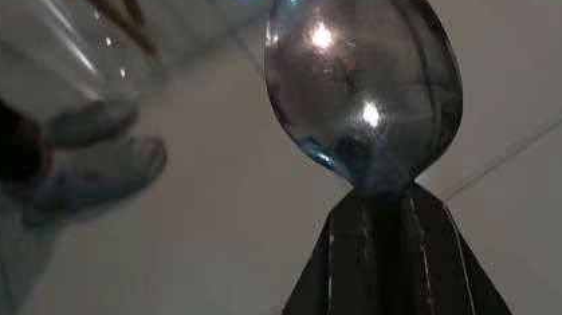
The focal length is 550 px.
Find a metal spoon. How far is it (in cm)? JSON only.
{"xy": [361, 67], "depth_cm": 10.4}
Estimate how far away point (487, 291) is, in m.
0.077
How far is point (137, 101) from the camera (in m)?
1.080
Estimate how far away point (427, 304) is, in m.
0.071
